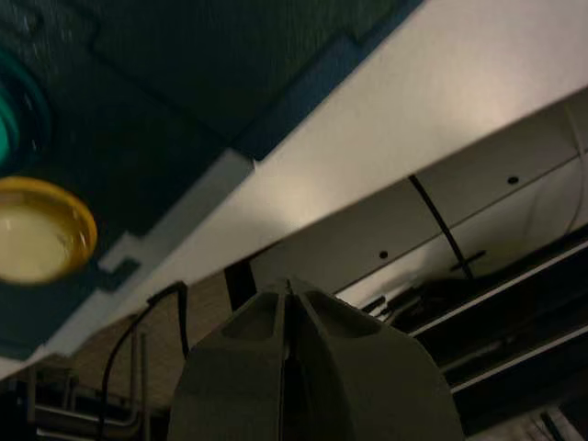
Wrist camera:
Tell me if the point at (66, 243) is farther away than the point at (395, 234). Yes or no?
=> no
Tell me if the point at (193, 52) is farther away than the point at (312, 167). Yes or no?
=> no
Tell me if the point at (58, 147) is farther away than the point at (578, 356). Yes or no?
=> no
Range to the point at (363, 100)?
=> 21.3 centimeters
